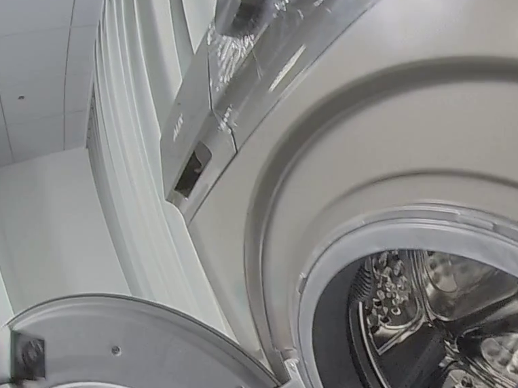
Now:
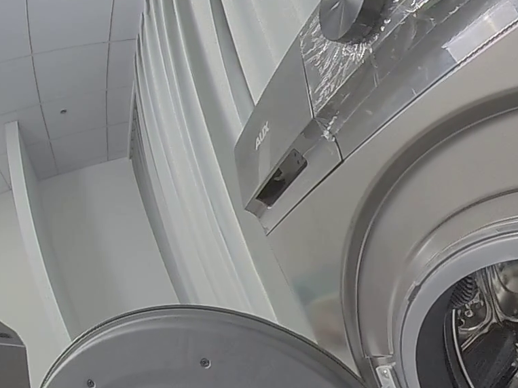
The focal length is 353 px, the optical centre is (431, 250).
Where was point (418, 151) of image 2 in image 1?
[297, 142]
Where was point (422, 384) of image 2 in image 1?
[323, 378]
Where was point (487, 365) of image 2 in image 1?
[411, 362]
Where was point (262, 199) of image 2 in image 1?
[180, 190]
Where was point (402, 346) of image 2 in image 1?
[301, 338]
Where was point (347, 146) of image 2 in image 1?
[241, 137]
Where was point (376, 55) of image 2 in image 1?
[256, 47]
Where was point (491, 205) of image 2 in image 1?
[361, 196]
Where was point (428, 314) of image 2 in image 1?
[319, 306]
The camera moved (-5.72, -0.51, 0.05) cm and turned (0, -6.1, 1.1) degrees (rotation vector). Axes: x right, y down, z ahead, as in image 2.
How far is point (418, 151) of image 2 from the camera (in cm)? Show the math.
Same point in image 1: (297, 142)
Lens distortion: too large to triangulate
Depth: about 22.4 cm
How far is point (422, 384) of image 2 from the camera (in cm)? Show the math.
Same point in image 1: (323, 378)
Lens distortion: too large to triangulate
Depth: about 32.3 cm
